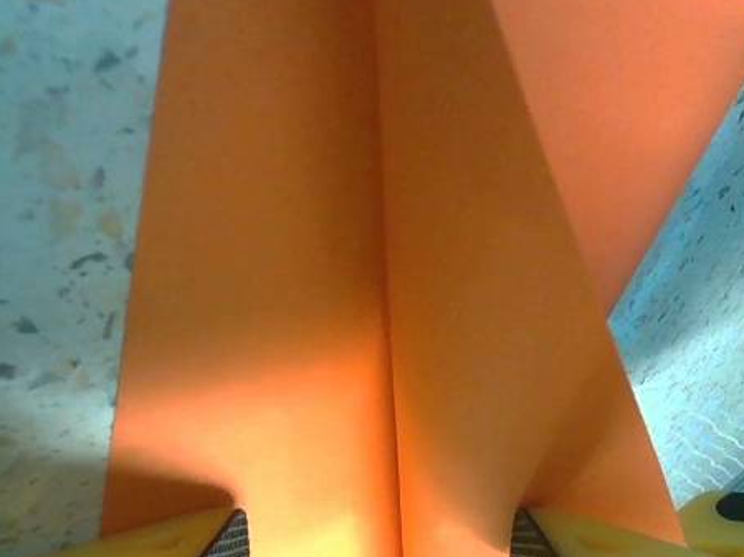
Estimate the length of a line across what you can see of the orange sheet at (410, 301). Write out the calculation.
Real size: about 5.4 cm
Edges: (131, 301), (597, 301)
Size in the image = 597 - 131 = 466 px
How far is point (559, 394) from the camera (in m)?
0.085
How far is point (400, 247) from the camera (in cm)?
7.8
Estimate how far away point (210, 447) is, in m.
0.080
